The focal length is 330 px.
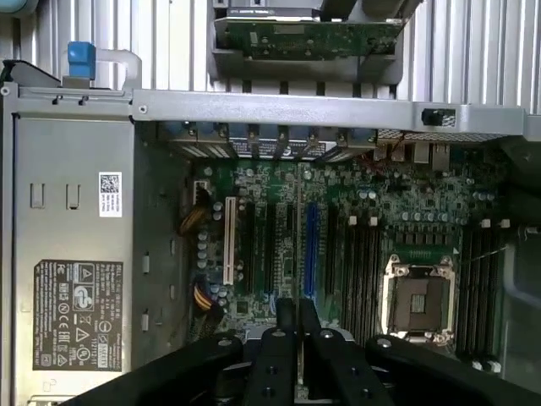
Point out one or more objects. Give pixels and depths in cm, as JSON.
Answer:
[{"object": "ram", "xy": [352, 275], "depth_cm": 34.3}, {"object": "CPU socket", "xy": [418, 297], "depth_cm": 34.6}]

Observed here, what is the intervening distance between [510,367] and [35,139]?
0.454 metres

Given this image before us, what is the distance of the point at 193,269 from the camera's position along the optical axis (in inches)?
13.17

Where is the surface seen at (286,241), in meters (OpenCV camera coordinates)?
(0.017, 0.035, 0.341)

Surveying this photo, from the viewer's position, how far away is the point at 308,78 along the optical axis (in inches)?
13.94

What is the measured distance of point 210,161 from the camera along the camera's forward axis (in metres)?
0.335

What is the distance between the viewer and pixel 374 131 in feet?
0.734

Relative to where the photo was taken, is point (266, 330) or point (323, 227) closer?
point (266, 330)

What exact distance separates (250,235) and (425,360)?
25.2cm

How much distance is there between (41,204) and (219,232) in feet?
0.558

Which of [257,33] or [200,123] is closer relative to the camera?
[200,123]

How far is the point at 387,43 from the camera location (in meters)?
0.299

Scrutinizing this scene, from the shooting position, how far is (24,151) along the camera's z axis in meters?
0.185

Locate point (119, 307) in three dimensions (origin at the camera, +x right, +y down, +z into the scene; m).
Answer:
(-0.087, 0.058, 0.190)

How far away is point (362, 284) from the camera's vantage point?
0.343 meters

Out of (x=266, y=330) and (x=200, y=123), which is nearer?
(x=266, y=330)

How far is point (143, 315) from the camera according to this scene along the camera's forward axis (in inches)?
8.35

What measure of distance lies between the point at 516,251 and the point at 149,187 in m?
0.358
